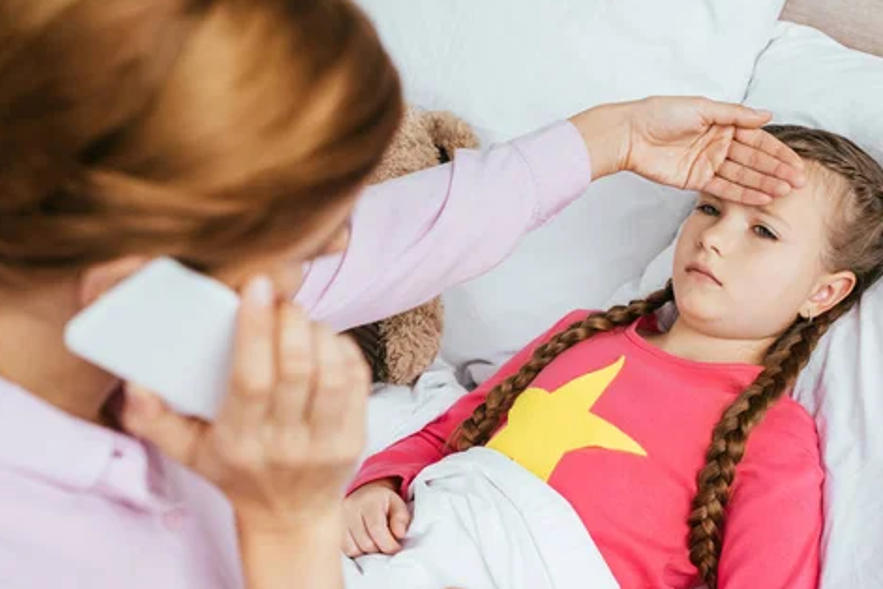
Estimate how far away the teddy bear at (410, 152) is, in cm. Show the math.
Edges: (434, 110), (382, 384)
True size: about 38.9 cm
Size in pixels = sqrt((434 - 382)^2 + (384 - 110)^2) = 279 px
Focal length: about 1030 px
Distance from the camera = focal length * true size / size in pixels = 1030 * 38.9 / 279 = 143.6 cm
